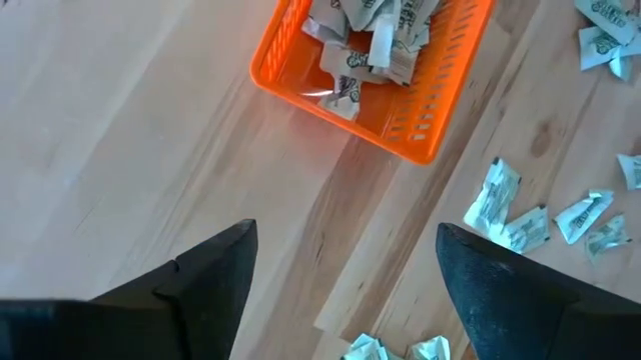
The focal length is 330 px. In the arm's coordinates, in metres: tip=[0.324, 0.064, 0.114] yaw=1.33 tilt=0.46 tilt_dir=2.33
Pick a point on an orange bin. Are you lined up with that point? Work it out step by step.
Orange bin: at (402, 121)
Spot straight below the gripper: (293, 216)
Offset right in the picture ≈ 0.072 m
Offset up in the picture ≈ 0.066 m
Picture right, in the arm's axes = (cos(yaw), sin(yaw)) = (cos(1.33), sin(1.33)) = (0.238, 0.971)
Picture up, in the arm's axes = (-sin(yaw), cos(yaw)) = (-0.971, 0.238)
Move = offset right × picture right + offset up × picture up = 0.072 × (0.238, 0.971) + 0.066 × (-0.971, 0.238) = (-0.047, 0.086) m
Target = tip + move = (0.324, 0.064) + (-0.047, 0.086) = (0.277, 0.150) m
Length of the move = √((-0.047)² + 0.086²) = 0.098 m
Lined up (within 0.02 m)? 0.098 ≥ 0.02, so no
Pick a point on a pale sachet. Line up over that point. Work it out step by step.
Pale sachet: at (577, 218)
Spot straight below the gripper: (293, 216)
Offset right in the picture ≈ 0.259 m
Offset up in the picture ≈ -0.007 m
Picture right, in the arm's axes = (cos(yaw), sin(yaw)) = (cos(1.33), sin(1.33)) = (0.238, 0.971)
Picture up, in the arm's axes = (-sin(yaw), cos(yaw)) = (-0.971, 0.238)
Move = offset right × picture right + offset up × picture up = 0.259 × (0.238, 0.971) + (-0.007) × (-0.971, 0.238) = (0.068, 0.250) m
Target = tip + move = (0.324, 0.064) + (0.068, 0.250) = (0.392, 0.314) m
Length of the move = √(0.068² + 0.250²) = 0.259 m
Lined up before the move (within 0.02 m)? 0.259 ≥ 0.02, so no
